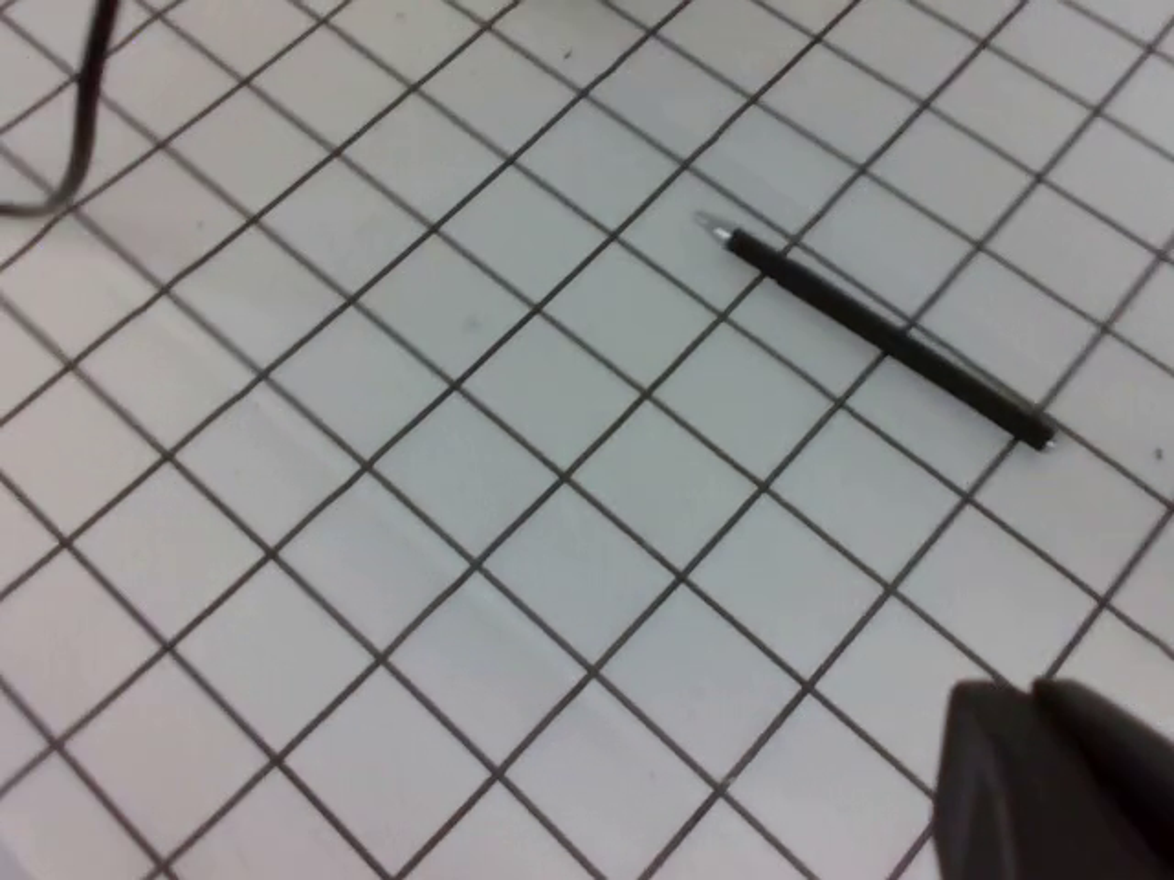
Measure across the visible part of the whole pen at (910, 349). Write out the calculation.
Actual size ≈ 14.3 cm
Edges: (699, 213), (1054, 441)
Size in the image = √((1054 - 699)² + (441 - 213)²) = 422 px
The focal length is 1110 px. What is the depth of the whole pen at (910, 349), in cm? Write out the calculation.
Depth = focal length · actual size / size in the image = 1110 · 14.3 / 422 = 37.6 cm
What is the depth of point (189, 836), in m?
0.324
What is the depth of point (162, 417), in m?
0.374
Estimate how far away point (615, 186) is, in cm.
40.8
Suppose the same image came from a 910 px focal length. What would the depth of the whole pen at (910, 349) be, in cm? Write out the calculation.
Depth = focal length · actual size / size in the image = 910 · 14.3 / 422 = 30.8 cm
